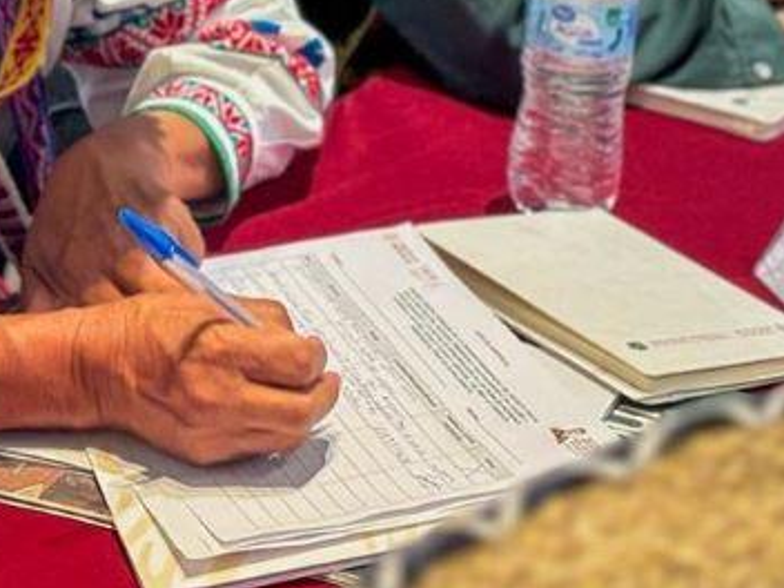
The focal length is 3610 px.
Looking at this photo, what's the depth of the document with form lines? Its depth is about 1.82 m.
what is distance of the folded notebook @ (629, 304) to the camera Maybe 1.92 m.
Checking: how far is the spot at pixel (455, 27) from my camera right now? Maybe 2.23 m.
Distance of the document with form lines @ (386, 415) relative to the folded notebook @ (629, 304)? About 0.17 m.
